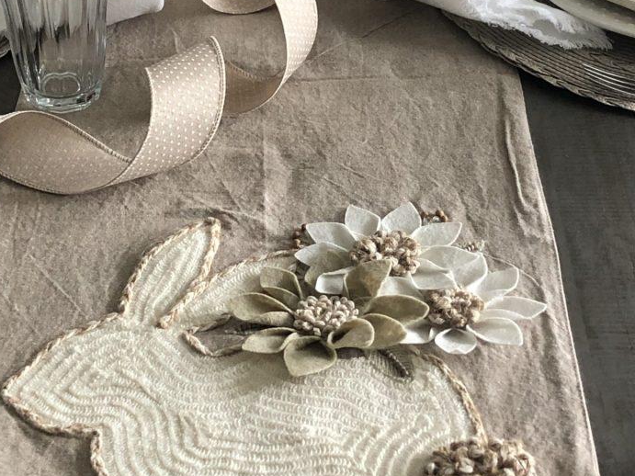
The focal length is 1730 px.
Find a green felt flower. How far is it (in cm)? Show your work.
Location: (324, 317)
Edge pixels: (238, 319), (426, 307)
Size in pixels = √((426 - 238)² + (319 - 307)²) = 188 px
Real size ≈ 10.8 cm
Distance from the camera = focal length × real size / size in pixels = 1730 × 10.8 / 188 = 99.4 cm
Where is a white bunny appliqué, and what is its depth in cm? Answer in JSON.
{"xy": [240, 423], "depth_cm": 95.4}
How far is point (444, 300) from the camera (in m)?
0.996
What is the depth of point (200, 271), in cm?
103.9
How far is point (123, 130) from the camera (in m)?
1.176
